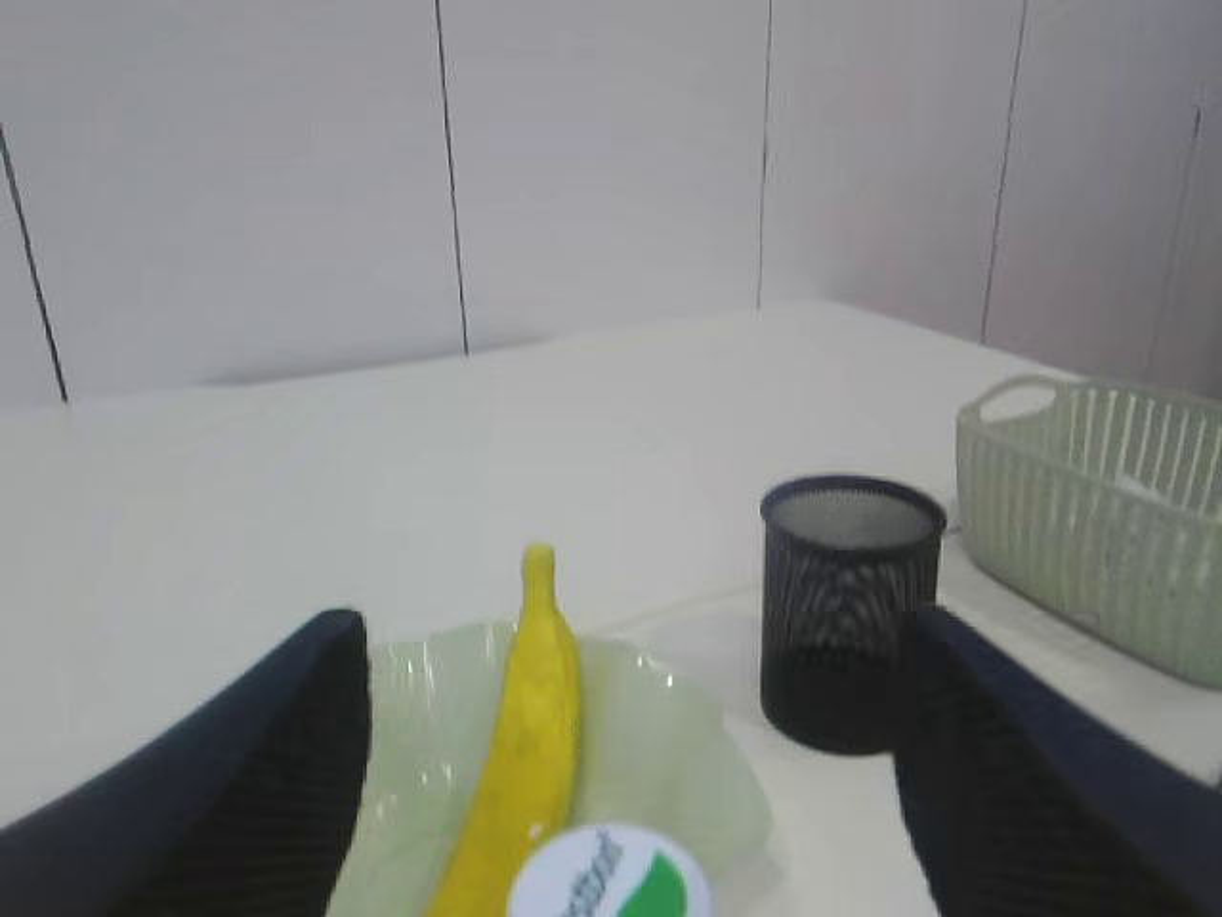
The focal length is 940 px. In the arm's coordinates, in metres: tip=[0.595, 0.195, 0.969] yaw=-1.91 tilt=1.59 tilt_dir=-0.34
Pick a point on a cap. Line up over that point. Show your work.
Cap: pixel (608, 875)
Spot straight below the gripper: below the picture
Gap right in the picture ≈ -0.002 m
Gap up in the picture ≈ 0.013 m
Picture right, in the arm's axes = (cos(yaw), sin(yaw)) = (cos(-1.91), sin(-1.91)) = (-0.333, -0.943)
Picture up, in the arm's axes = (-sin(yaw), cos(yaw)) = (0.943, -0.333)
Move = gap right * picture right + gap up * picture up = -0.002 * (-0.333, -0.943) + 0.013 * (0.943, -0.333) = (0.013, -0.002) m
Goal = tip + move = (0.595, 0.195) + (0.013, -0.002) = (0.608, 0.193) m
Distance to move = sqrt(0.013^2 + (-0.002)^2) = 0.013 m
Already lined up (within 0.02 m)? 0.013 < 0.02, so yes
